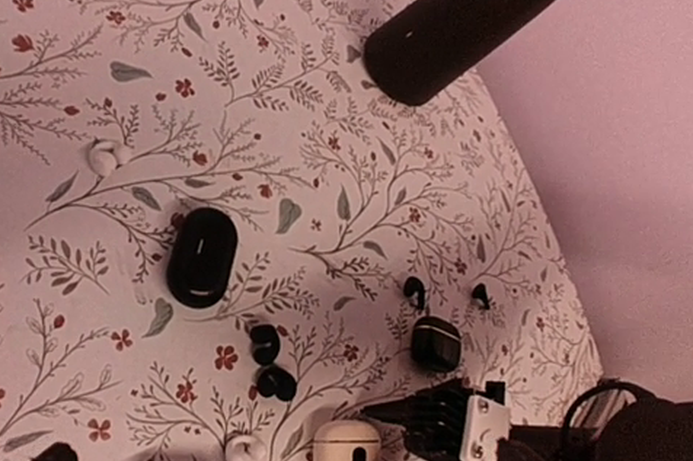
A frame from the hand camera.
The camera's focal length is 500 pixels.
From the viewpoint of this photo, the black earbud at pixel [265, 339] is 31.7 centimetres away.
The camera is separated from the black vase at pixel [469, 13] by 41.0 centimetres.
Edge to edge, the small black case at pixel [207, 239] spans 3.9 centimetres.
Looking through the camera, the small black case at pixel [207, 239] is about 30.3 centimetres away.
